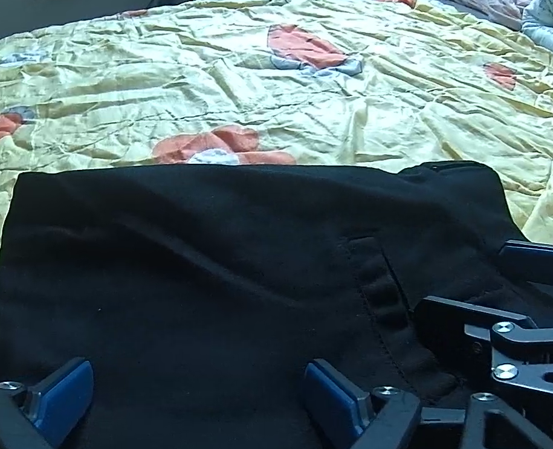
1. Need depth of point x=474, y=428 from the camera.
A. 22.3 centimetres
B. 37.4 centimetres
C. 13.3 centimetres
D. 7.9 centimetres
D
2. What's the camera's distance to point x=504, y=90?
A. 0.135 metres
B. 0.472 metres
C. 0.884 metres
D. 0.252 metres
B
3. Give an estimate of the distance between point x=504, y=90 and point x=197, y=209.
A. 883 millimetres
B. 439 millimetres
B
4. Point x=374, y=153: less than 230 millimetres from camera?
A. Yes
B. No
B
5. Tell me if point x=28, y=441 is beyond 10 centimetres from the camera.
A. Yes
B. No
B
